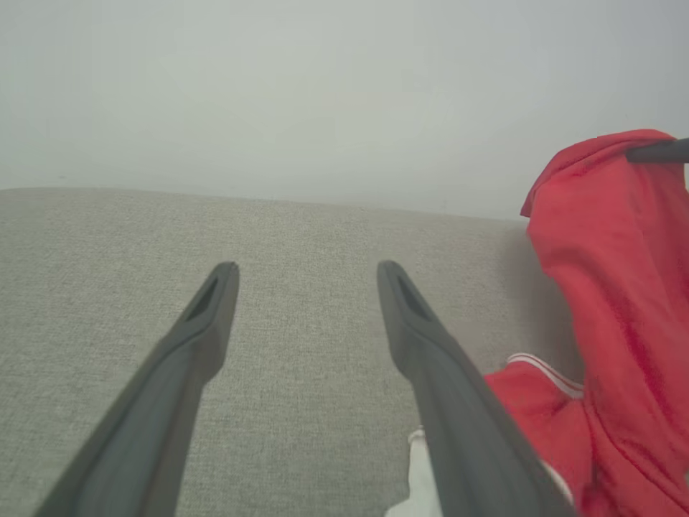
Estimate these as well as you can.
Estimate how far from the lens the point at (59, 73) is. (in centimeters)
43.6
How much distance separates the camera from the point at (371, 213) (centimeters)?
40.1
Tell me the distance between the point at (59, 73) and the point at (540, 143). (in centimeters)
71.7
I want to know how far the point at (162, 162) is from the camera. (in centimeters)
52.2
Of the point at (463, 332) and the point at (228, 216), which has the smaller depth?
point at (463, 332)
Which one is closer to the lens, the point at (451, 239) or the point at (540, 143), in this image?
point at (451, 239)
